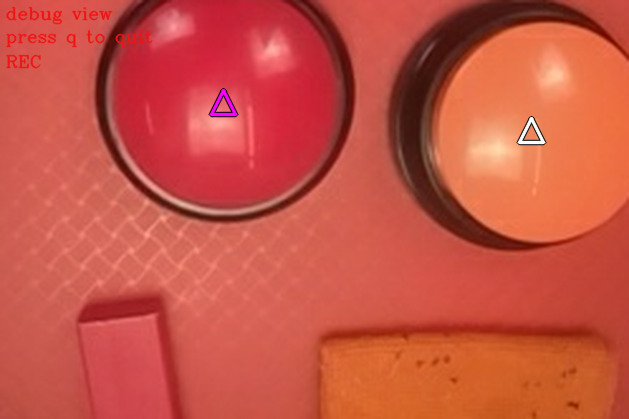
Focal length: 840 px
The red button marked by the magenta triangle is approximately 7.8 cm in width.
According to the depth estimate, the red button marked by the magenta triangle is 25.6 cm from the camera.
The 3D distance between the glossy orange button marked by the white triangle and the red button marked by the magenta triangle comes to 9.6 cm.
